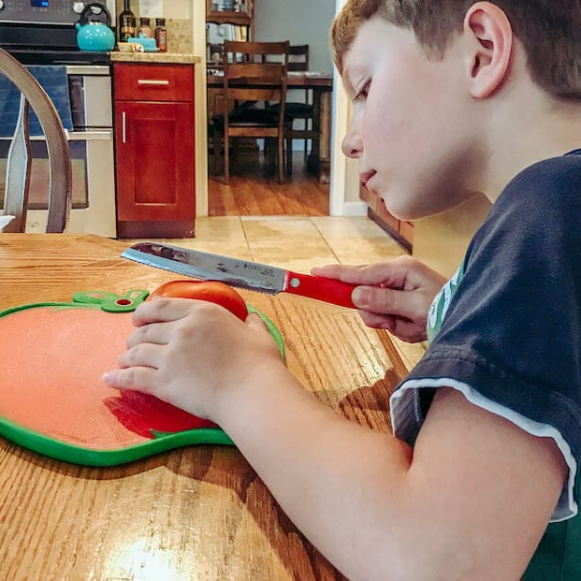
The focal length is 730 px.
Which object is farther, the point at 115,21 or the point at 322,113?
the point at 322,113

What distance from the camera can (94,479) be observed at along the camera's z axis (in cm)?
49

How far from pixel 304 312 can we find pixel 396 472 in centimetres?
45

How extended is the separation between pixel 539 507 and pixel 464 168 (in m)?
0.33

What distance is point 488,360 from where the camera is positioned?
1.31ft

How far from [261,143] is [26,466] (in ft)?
25.0

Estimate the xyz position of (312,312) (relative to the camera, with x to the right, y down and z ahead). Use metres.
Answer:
(0.03, 0.02, 0.85)

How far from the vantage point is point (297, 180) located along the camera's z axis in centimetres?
598

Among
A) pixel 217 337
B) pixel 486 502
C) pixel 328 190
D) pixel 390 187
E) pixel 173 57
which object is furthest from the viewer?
pixel 328 190

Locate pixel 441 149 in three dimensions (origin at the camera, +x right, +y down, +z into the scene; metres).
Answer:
(0.13, -0.12, 0.62)

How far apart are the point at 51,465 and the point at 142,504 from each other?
8 cm

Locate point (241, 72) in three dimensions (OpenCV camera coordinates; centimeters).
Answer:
(-36, -162, 543)

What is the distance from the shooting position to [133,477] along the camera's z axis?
19.5 inches

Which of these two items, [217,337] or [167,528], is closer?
[167,528]

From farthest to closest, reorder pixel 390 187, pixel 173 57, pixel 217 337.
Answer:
pixel 173 57 → pixel 390 187 → pixel 217 337

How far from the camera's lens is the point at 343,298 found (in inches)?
29.7

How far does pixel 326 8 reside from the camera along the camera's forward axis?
7981mm

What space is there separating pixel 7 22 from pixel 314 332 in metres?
3.83

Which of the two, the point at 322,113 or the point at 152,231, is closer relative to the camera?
the point at 152,231

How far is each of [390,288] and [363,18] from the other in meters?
0.29

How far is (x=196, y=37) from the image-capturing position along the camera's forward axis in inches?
167

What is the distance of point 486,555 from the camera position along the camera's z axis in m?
0.38

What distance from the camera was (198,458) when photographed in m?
0.52
